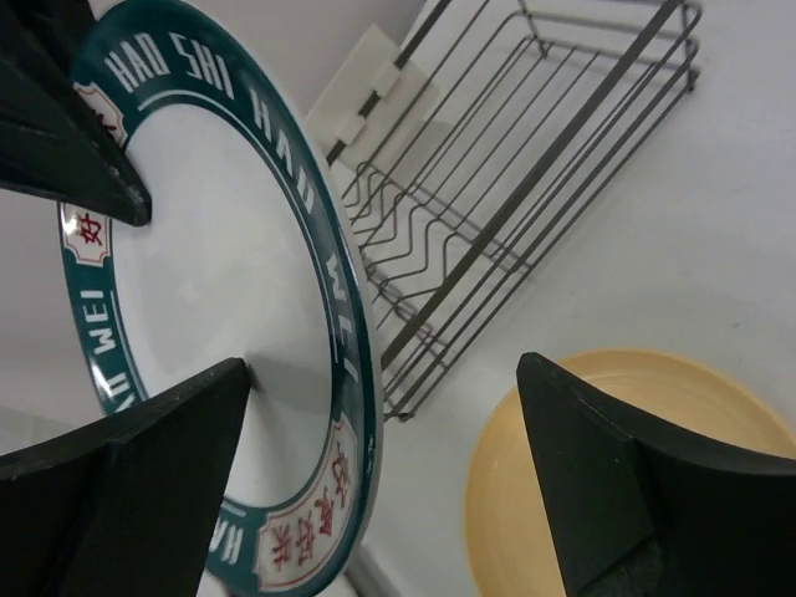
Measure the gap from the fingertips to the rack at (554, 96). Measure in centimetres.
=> About 41.6 centimetres.
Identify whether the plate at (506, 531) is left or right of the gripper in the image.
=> Easy: right.
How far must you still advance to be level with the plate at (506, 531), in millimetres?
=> Looks like 13 millimetres.
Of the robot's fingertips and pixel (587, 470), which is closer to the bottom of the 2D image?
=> Pixel (587, 470) is nearer the bottom of the 2D image than the robot's fingertips.
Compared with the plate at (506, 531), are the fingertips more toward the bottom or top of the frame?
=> The fingertips are nearer the top of the frame than the plate at (506, 531).
